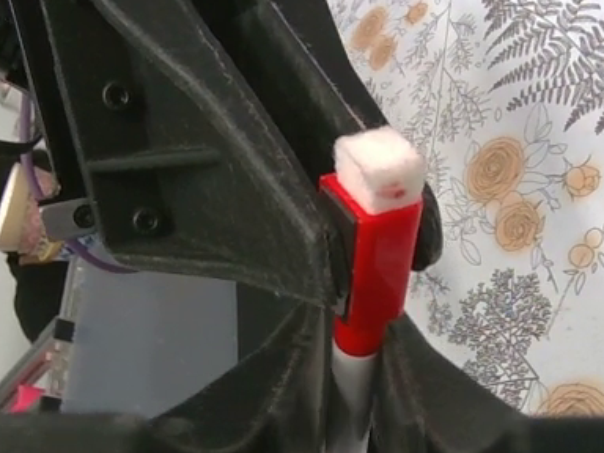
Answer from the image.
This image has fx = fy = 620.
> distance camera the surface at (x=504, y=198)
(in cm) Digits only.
32.3
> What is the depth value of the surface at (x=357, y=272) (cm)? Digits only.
9.4
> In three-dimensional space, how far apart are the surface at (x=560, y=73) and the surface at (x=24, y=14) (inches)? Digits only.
10.5
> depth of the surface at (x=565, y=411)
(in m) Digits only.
0.254
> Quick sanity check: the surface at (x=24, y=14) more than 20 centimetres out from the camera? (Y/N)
N.
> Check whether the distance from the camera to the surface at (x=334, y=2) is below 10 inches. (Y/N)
N.
